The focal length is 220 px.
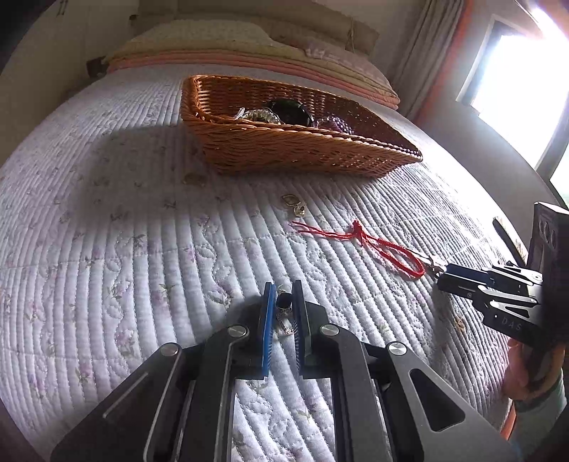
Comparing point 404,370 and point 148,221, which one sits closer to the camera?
point 404,370

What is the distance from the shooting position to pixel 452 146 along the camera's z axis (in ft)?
4.335

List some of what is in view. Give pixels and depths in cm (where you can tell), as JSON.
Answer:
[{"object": "red cord bracelet", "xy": [373, 245]}, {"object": "wicker basket", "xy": [306, 149], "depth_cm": 17.9}, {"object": "small dark-beaded trinket", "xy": [285, 309], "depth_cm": 12.4}, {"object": "quilted bed", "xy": [107, 231], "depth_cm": 11.9}]

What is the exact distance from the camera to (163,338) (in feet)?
0.308

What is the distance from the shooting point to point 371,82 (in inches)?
41.24

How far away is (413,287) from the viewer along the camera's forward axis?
16.5 centimetres

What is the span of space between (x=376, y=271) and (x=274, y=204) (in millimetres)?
101

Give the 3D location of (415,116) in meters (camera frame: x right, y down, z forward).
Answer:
(1.225, -1.110, 1.556)

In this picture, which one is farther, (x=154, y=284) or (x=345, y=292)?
(x=345, y=292)

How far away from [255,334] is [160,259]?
0.271ft

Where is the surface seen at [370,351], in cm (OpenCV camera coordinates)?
(3.3, 4.4, 7.0)

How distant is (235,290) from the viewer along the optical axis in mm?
125

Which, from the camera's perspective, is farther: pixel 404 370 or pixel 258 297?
pixel 258 297

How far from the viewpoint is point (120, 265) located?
11.0 cm

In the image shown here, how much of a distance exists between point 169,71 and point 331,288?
2.626 ft

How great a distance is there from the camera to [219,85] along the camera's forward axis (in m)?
0.236

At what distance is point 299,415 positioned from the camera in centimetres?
8.6

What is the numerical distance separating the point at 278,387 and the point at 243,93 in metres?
0.325
